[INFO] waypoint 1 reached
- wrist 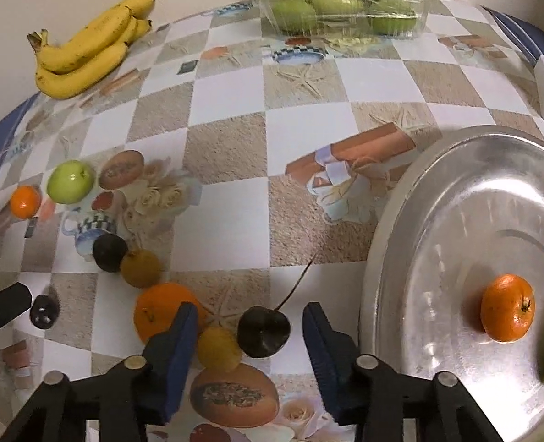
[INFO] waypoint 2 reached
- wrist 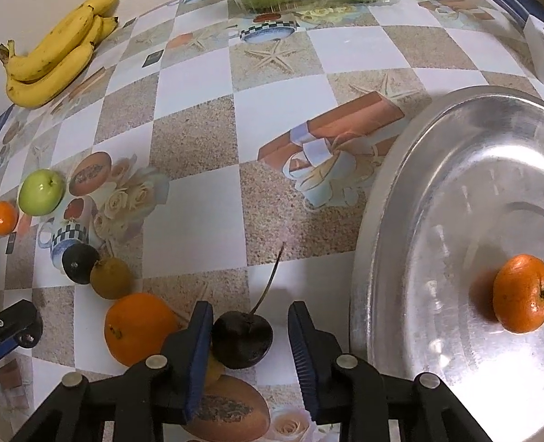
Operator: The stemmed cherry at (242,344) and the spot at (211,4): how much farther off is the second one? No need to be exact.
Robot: 15 centimetres.
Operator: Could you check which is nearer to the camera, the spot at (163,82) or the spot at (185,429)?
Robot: The spot at (185,429).
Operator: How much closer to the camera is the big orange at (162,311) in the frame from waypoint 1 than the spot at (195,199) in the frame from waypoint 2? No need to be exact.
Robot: 3 centimetres.
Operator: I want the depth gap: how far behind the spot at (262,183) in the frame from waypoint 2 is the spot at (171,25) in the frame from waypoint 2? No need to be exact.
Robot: 10 centimetres.
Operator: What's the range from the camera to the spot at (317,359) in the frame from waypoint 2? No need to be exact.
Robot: 8 centimetres.
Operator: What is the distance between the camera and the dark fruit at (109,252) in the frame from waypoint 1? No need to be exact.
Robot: 17 centimetres.
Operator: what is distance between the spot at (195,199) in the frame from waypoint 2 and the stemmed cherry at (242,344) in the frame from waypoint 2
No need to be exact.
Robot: 9 centimetres.
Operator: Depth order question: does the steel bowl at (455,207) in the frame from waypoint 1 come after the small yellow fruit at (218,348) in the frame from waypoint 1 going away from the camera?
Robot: Yes.
